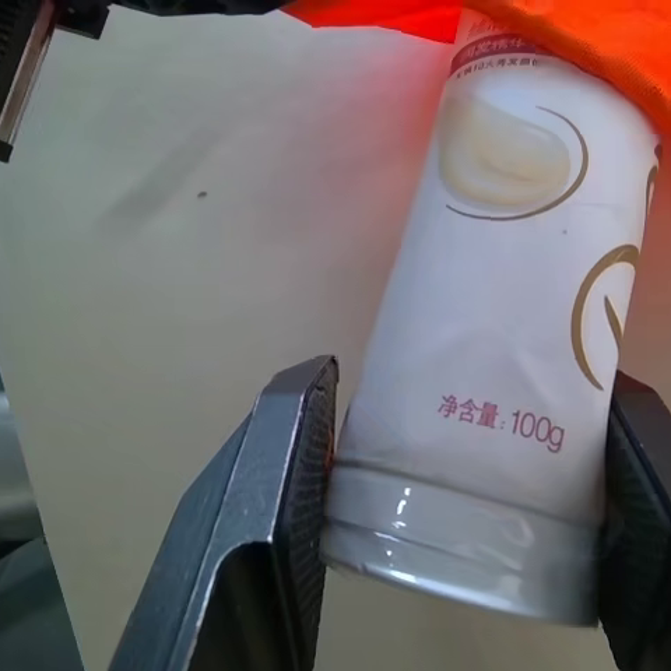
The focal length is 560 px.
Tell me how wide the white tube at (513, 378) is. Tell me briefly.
3.6 cm

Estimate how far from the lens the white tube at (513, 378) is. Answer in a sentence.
The camera is 7.4 cm from the white tube at (513, 378).

